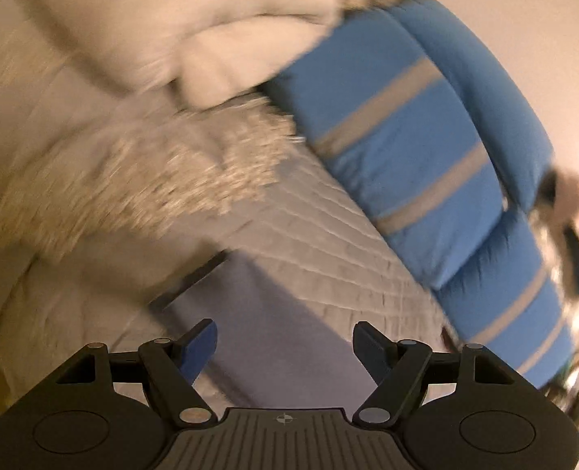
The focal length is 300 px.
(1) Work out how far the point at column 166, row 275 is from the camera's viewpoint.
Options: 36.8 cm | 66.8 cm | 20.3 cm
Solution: 20.3 cm
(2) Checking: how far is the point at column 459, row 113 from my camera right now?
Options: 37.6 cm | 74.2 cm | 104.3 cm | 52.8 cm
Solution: 52.8 cm
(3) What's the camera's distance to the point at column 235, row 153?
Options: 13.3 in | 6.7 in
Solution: 13.3 in
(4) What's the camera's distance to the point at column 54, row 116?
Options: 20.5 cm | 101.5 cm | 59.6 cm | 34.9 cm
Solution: 20.5 cm
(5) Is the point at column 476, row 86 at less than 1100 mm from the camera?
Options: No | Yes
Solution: Yes
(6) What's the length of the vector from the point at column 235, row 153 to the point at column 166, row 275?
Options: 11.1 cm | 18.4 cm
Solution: 18.4 cm
